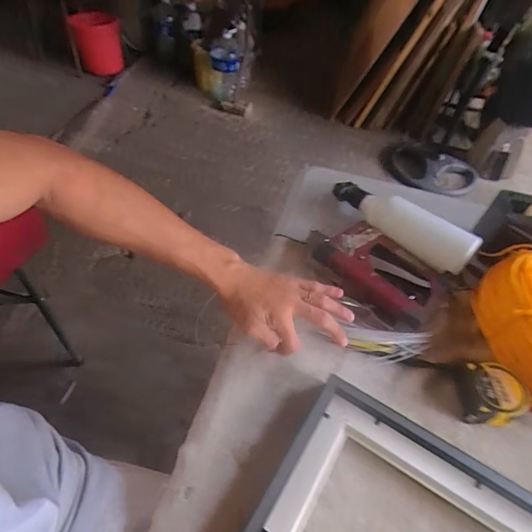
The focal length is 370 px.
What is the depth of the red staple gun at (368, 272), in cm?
51.2
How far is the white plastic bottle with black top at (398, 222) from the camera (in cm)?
55.8
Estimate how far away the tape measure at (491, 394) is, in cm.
41.9
